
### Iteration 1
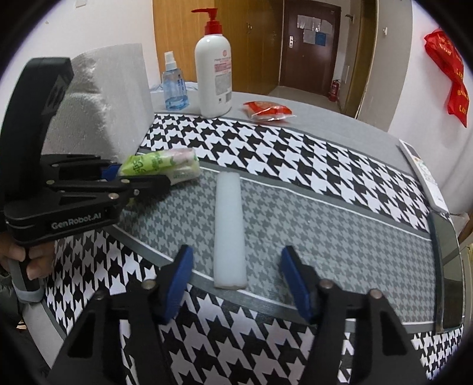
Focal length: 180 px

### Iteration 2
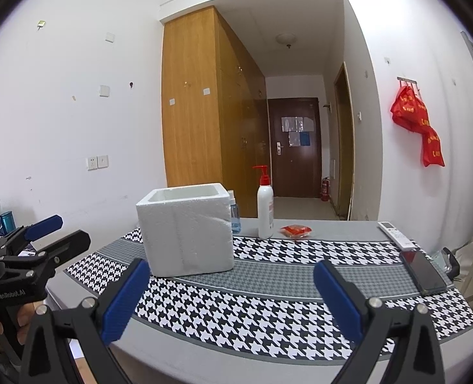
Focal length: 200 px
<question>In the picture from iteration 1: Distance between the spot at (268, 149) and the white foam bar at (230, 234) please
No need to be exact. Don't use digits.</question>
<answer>one hundred thirty-five millimetres</answer>
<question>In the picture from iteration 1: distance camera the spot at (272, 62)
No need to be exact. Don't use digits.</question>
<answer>two thousand two hundred eighty-five millimetres</answer>
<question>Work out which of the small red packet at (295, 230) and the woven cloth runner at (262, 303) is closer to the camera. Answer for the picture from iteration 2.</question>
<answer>the woven cloth runner</answer>
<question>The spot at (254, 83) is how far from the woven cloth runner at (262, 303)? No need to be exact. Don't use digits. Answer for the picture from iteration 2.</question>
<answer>three thousand one hundred eighty-two millimetres</answer>
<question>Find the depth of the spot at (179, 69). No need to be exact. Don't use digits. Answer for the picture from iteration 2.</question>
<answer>one thousand five hundred sixty-three millimetres</answer>
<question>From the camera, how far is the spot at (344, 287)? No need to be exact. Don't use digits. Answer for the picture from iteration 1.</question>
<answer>one hundred ten millimetres</answer>
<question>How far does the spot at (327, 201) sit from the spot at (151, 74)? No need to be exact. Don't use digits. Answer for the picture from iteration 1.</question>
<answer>one thousand seven hundred two millimetres</answer>
